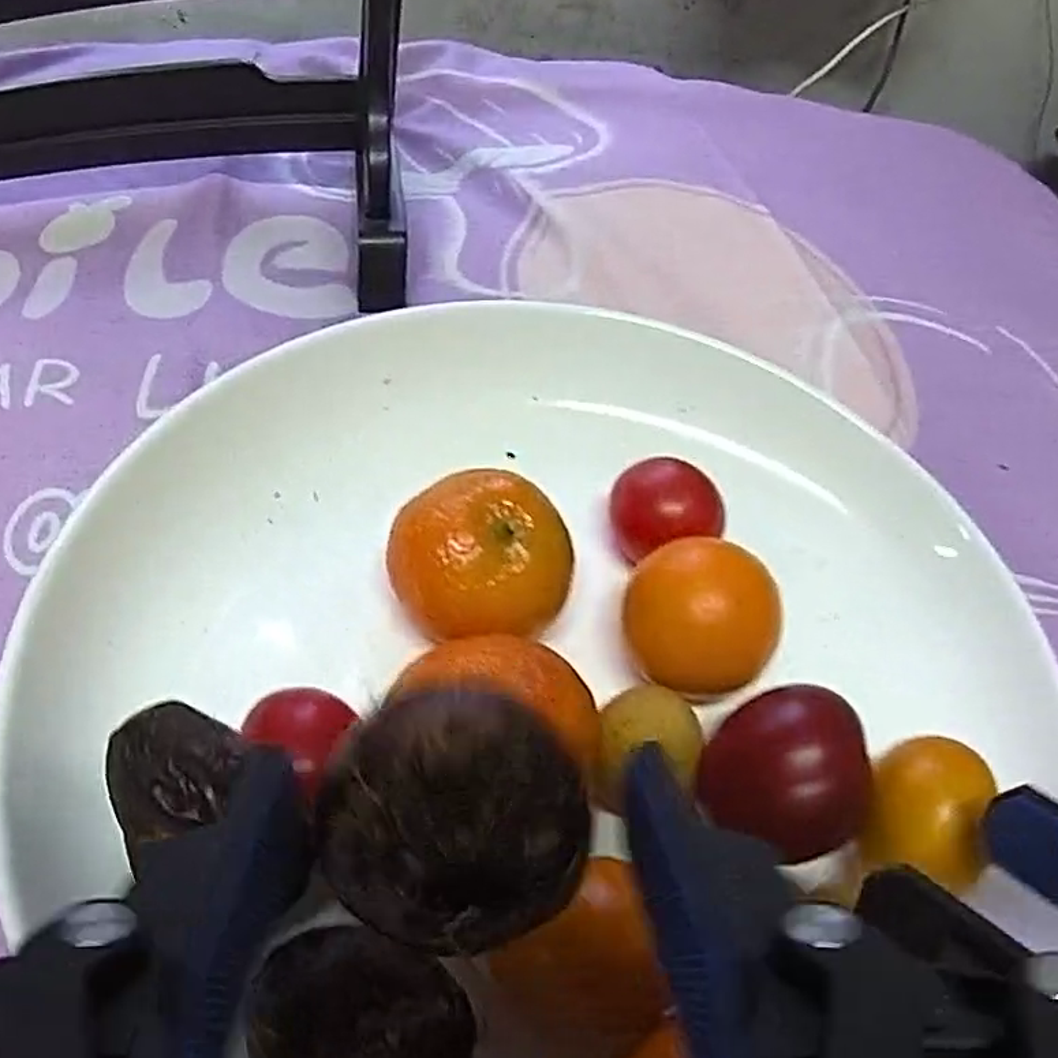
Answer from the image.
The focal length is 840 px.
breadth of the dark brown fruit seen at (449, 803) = 3.7 cm
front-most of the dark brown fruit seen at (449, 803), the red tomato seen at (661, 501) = the dark brown fruit
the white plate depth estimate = 20.2 cm
